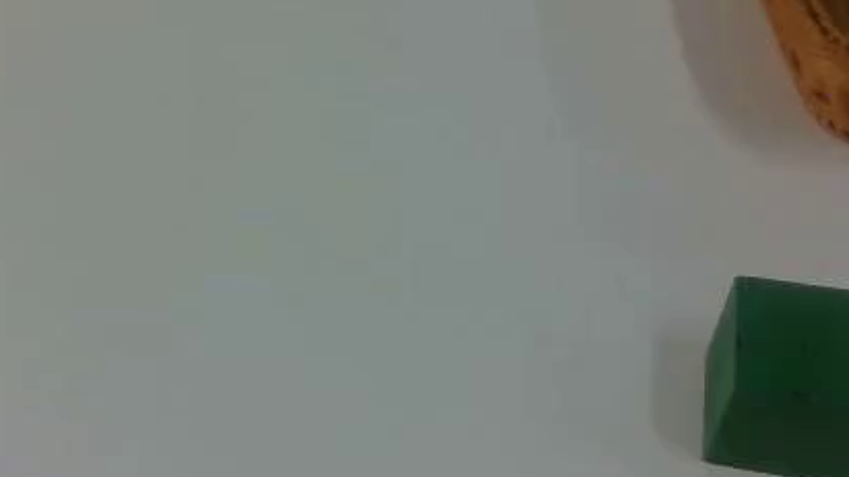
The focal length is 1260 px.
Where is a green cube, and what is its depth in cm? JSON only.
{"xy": [796, 378], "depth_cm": 41.5}
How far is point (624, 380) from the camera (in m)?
0.474
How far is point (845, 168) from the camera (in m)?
0.537
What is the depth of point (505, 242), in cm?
52.1
